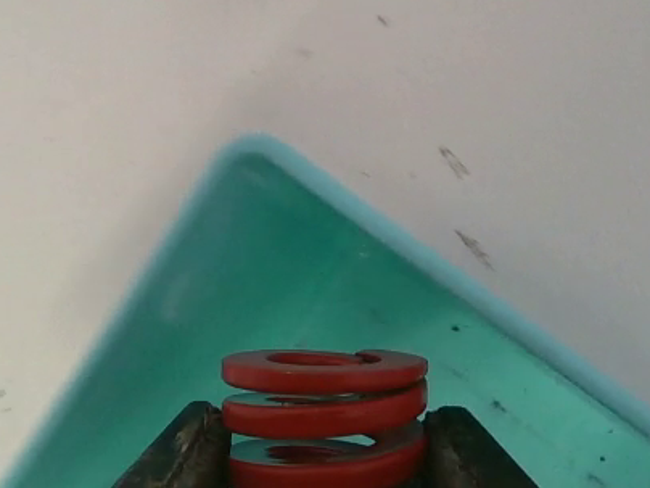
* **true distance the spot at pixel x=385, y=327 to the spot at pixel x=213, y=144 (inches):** 2.9
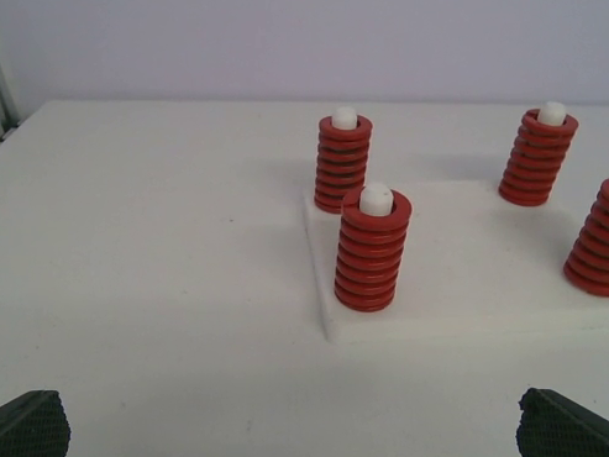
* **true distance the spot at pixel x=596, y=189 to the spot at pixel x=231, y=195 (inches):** 10.0
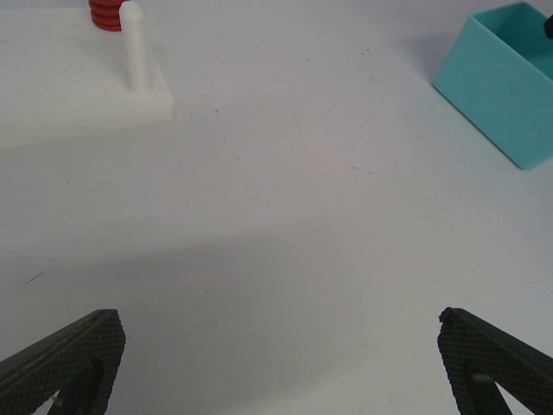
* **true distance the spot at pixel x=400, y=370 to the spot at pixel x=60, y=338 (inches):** 7.2
